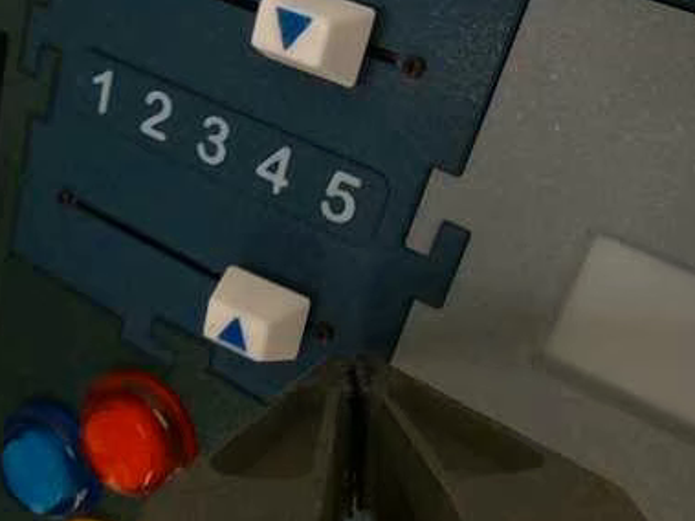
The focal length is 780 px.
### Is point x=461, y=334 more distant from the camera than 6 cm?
Yes

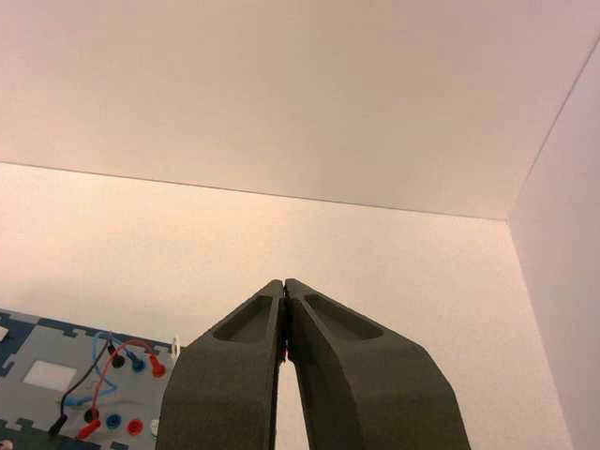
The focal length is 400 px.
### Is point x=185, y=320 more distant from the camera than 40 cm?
Yes

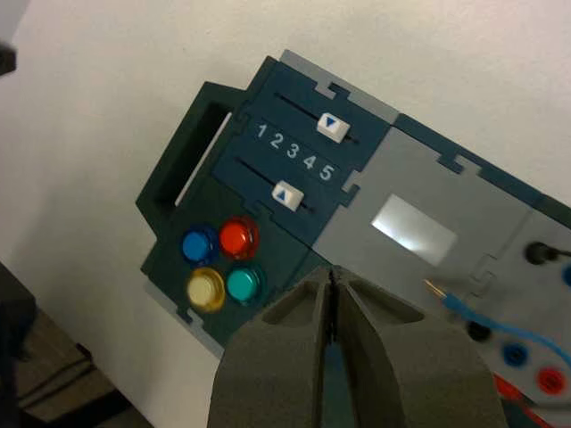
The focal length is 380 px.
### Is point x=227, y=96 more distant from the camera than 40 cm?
No

